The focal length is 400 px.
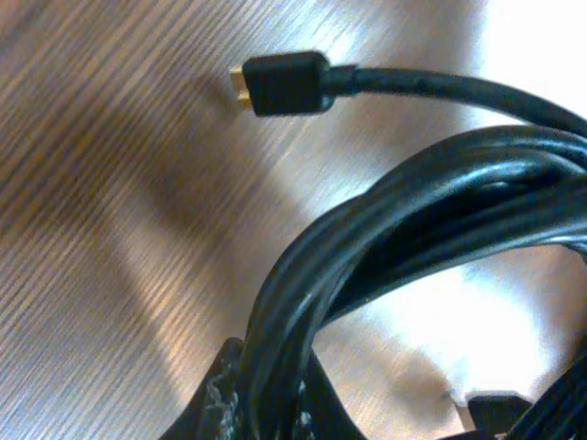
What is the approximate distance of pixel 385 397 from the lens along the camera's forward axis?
173 mm

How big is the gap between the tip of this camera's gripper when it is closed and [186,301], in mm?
36

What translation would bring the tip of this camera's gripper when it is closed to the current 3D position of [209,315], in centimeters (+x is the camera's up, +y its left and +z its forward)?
(0.4, 2.1, 2.7)

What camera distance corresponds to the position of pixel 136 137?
103 mm

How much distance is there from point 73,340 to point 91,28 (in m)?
0.079

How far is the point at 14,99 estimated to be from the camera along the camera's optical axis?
0.287ft

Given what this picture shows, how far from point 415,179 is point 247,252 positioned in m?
0.068

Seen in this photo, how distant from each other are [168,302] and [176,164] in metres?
0.040

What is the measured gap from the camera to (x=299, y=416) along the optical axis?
2.38 inches

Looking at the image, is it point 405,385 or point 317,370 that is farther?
point 405,385

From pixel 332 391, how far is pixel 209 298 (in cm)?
6.2

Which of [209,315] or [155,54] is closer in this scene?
[155,54]

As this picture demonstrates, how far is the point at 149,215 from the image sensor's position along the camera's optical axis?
10.8 centimetres

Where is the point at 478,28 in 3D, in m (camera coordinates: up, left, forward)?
(0.079, -0.076, 0.167)

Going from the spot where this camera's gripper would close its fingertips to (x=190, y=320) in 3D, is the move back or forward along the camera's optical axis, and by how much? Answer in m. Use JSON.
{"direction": "forward", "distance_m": 0.024}

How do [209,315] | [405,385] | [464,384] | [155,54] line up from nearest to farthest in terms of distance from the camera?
[155,54], [209,315], [405,385], [464,384]

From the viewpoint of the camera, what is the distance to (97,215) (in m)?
0.101

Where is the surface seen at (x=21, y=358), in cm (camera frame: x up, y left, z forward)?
(-3.5, 6.9, 9.6)

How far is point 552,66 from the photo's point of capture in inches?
7.86

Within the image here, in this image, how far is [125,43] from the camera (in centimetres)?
9.8

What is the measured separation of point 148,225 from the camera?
108 mm

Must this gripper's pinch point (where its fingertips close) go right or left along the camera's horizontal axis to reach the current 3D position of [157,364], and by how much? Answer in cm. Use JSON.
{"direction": "left", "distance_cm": 3.5}

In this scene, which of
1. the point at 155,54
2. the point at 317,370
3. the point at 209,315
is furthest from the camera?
the point at 209,315

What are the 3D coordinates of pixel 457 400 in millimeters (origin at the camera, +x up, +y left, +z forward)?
(-91, -82, 202)

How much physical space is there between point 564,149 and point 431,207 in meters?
0.029

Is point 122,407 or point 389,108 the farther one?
point 389,108
